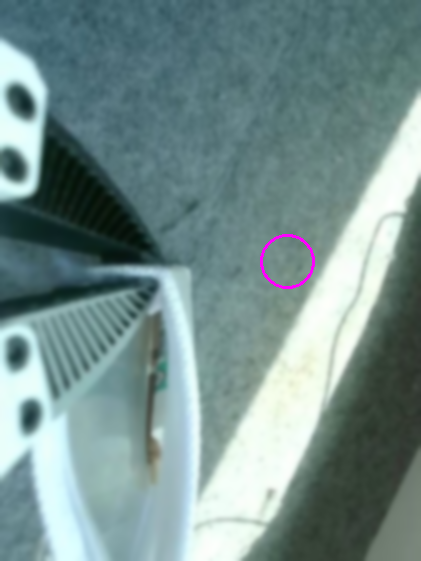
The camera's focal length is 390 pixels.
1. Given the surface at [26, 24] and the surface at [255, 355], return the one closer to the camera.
the surface at [26, 24]
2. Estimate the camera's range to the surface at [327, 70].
33.1 centimeters
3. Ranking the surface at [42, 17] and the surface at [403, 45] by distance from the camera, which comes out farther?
the surface at [403, 45]
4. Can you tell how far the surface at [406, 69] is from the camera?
35.0 centimeters
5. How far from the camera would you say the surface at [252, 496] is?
36.1 centimeters
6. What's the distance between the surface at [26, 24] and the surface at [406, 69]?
30.9 centimeters
